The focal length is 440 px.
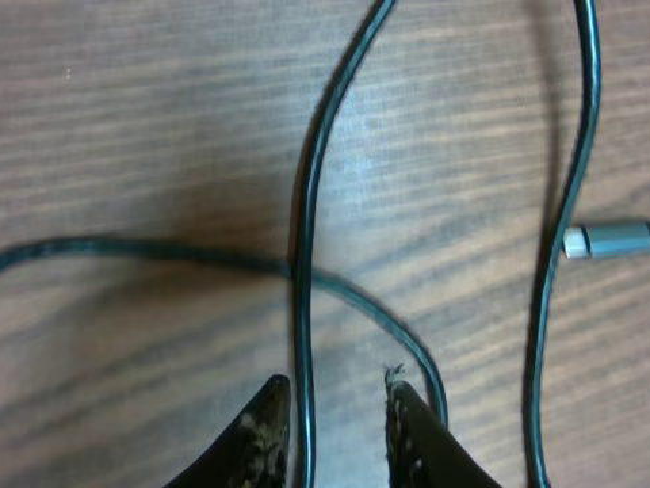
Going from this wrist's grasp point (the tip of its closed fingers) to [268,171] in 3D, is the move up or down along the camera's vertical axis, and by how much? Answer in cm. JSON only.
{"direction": "up", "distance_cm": 5.5}

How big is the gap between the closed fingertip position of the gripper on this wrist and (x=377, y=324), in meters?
0.04

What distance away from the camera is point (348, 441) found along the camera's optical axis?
137 millimetres

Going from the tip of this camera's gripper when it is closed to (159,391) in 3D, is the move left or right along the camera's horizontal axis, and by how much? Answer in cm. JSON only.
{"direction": "left", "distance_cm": 5.1}

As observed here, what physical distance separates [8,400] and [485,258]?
14.3 cm

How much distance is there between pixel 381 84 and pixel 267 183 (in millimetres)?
44

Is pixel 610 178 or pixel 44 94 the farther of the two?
pixel 610 178

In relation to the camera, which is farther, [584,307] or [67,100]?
[584,307]

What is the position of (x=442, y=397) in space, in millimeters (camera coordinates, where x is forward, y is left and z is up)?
(136, -37, -48)

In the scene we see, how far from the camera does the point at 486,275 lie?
13.7 centimetres

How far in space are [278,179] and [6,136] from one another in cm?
7.1

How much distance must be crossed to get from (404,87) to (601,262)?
0.289 ft

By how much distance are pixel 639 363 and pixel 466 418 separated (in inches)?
2.61

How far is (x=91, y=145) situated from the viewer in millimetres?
120

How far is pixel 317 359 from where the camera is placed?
13.3cm

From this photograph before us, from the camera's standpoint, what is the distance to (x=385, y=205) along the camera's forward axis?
0.430 feet

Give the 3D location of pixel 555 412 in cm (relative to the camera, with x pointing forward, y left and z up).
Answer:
(14.6, -7.9, -5.8)

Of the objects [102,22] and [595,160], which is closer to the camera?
[102,22]

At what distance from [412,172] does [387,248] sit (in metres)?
0.02

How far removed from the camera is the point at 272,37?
123mm

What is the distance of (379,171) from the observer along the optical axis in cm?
13.0

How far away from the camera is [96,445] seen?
127mm

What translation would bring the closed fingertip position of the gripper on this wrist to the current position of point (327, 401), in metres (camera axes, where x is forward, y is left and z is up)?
(0.040, 0.003, -0.014)

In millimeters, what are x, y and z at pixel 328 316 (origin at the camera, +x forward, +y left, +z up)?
(132, -1, -22)

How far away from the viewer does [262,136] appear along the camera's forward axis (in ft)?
0.41
